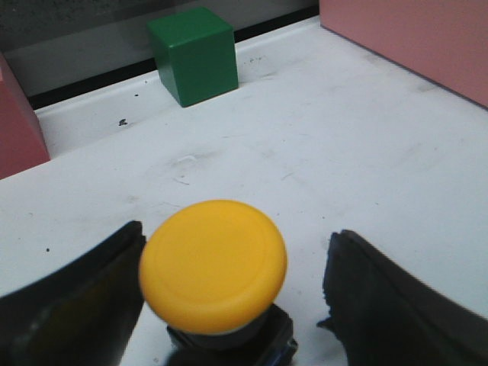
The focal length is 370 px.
Query: Determine the physical width of the button. Report lengths in mm.
Result: Maybe 36 mm.
Query: How far back from the lens is the button (mm)?
Result: Its depth is about 92 mm.
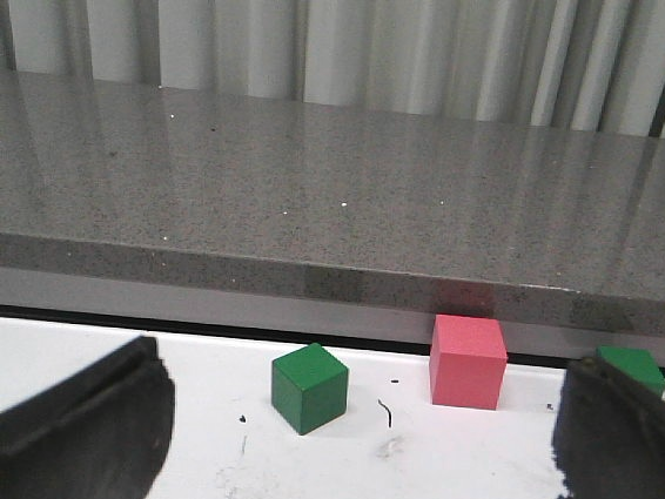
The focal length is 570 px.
Query: Determine the physical width of the green cube seen at x=309, y=389. Report lengths in mm.
Result: Maybe 76 mm.
Query: How far back from the lens is the green cube seen at x=309, y=389 (mm)?
Result: Its depth is about 464 mm.
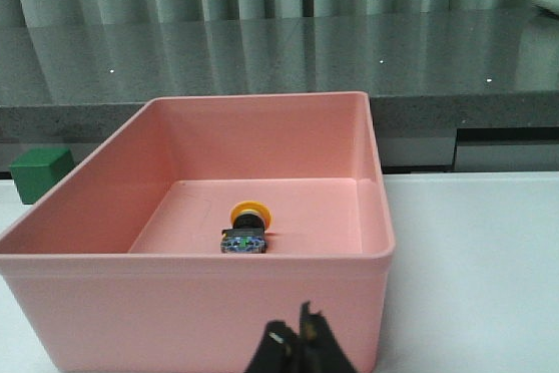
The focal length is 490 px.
Query: Determine the physical width of the pink plastic bin. Report lengths in mm.
Result: Maybe 239 mm.
Query: How far back from the lens is the pink plastic bin (mm)?
Result: Its depth is about 277 mm.
